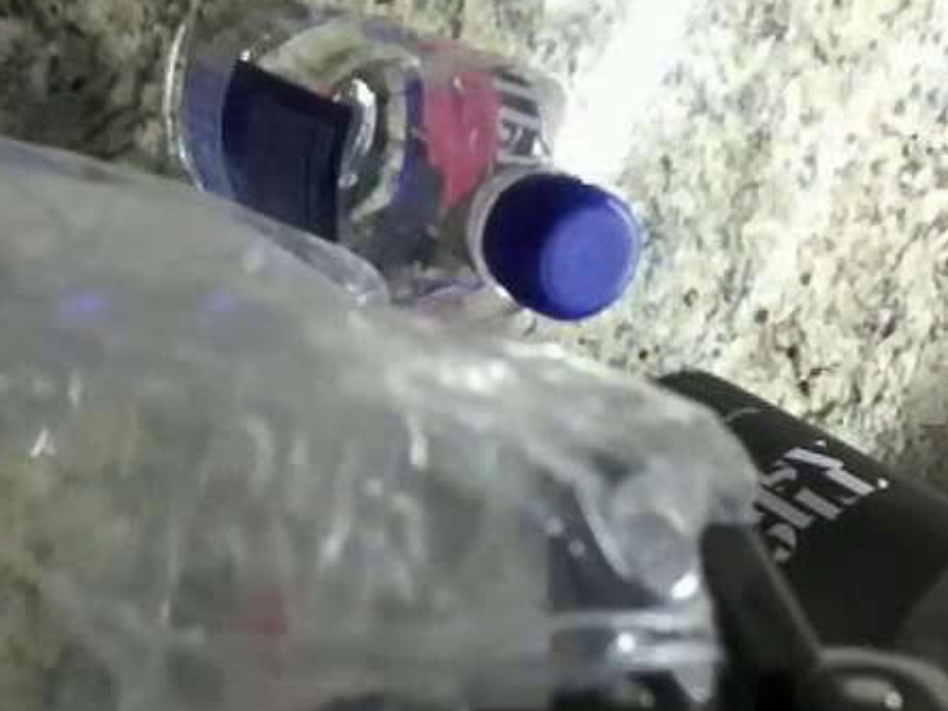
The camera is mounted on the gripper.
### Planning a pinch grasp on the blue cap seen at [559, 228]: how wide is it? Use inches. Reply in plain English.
The blue cap seen at [559, 228] measures 1.4 in across.

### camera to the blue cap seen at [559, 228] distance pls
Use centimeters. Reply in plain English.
From the lens, the blue cap seen at [559, 228] is about 32.8 cm away.

